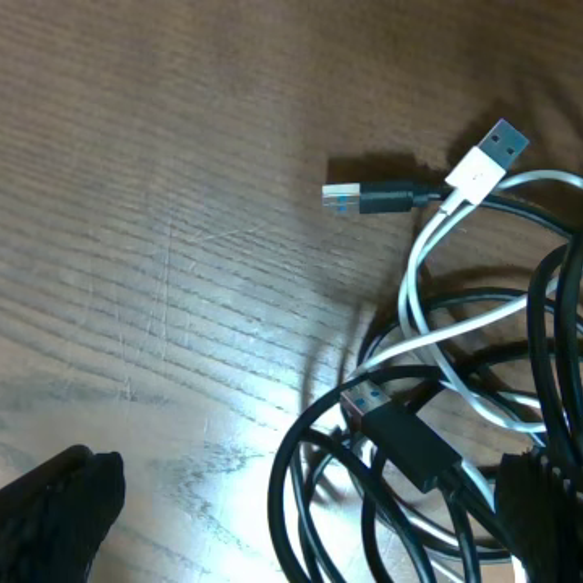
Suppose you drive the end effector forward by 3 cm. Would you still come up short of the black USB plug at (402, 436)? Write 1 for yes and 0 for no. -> 1
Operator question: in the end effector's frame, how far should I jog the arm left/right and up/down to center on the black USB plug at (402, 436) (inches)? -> The gripper should go 1.0 in right and 1.2 in down.
